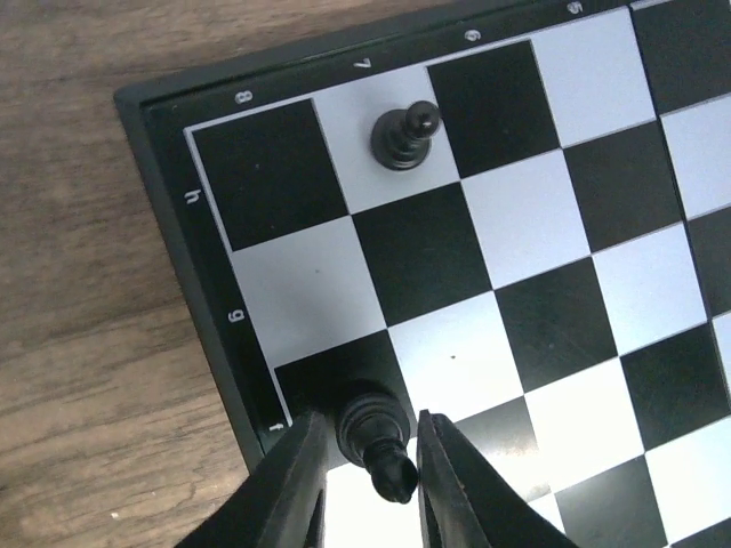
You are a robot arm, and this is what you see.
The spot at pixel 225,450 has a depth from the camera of 13.1 centimeters.
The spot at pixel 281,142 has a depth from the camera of 11.3 centimeters.
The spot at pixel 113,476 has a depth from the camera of 12.7 centimeters.
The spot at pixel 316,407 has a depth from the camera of 11.8 centimeters.
